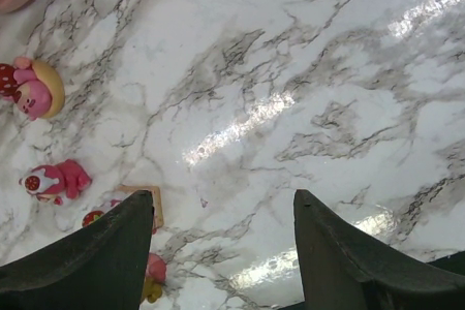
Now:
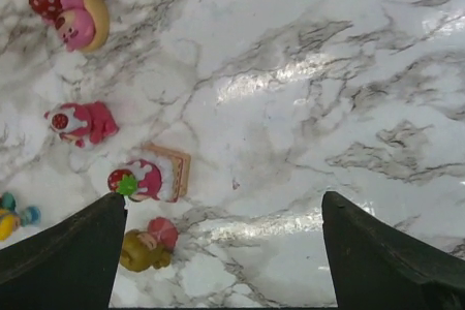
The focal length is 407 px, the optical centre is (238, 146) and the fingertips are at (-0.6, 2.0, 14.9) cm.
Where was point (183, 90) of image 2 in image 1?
[139, 128]
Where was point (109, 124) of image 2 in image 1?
[81, 177]
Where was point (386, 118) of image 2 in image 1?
[315, 104]
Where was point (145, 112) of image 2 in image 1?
[111, 158]
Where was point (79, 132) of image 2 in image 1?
[53, 190]
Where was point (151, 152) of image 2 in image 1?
[121, 192]
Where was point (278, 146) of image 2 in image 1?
[231, 156]
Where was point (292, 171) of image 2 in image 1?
[249, 175]
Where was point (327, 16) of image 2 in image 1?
[241, 29]
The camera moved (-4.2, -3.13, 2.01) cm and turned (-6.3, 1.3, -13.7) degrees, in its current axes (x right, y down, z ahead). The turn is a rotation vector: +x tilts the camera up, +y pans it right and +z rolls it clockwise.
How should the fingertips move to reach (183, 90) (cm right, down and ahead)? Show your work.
Same point in image 1: (139, 128)
Lens distortion: small
Without the rotation = (139, 128) rotated by (6.3, -1.3, 13.7) degrees = (140, 58)
Disparity in x = 140 − 183 = -43 px
Pixels from centre = 140 − 238 = -98 px
Depth = (focal length × move right − pixels from centre × move ahead) ÷ disparity = (407 × (-4.2) − (-98) × 2.01) ÷ (-43) = (-1709.4 − (-196.98)) ÷ (-43) = -1512.42 ÷ (-43) = 35.2 cm
Right of the camera = (x − centre x) × depth ÷ focal length = (183 − 238) × 35.2 ÷ 407 = -4.8 cm
Down from the camera = (y − centre y) × depth ÷ focal length = (90 − 146) × 35.2 ÷ 407 = -4.8 cm
From the fingertips = (right, down, depth) − fingertips = (-4.8, -4.8, 35.2) − (-0.6, 2.0, 14.9) = (-4.2, -6.8, 20.3) cm
Is that point where the fingertips would close? no
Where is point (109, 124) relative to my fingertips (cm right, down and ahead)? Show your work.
Same point in image 1: (81, 177)
Lens distortion: small
Without the rotation = (81, 177) rotated by (6.3, -1.3, 13.7) degrees = (72, 93)
Disparity in x = 72 − 109 = -37 px
Pixels from centre = 72 − 238 = -166 px
Depth = (focal length × move right − pixels from centre × move ahead) ÷ disparity = (407 × (-4.2) − (-166) × 2.01) ÷ (-37) = (-1709.4 − (-333.66)) ÷ (-37) = -1375.74 ÷ (-37) = 37.2 cm
Right of the camera = (x − centre x) × depth ÷ focal length = (109 − 238) × 37.2 ÷ 407 = -11.8 cm
Down from the camera = (y − centre y) × depth ÷ focal length = (124 − 146) × 37.2 ÷ 407 = -2.0 cm
From the fingertips = (right, down, depth) − fingertips = (-11.8, -2.0, 37.2) − (-0.6, 2.0, 14.9) = (-11.2, -4.0, 22.3) cm
Is that point where the fingertips would close? no
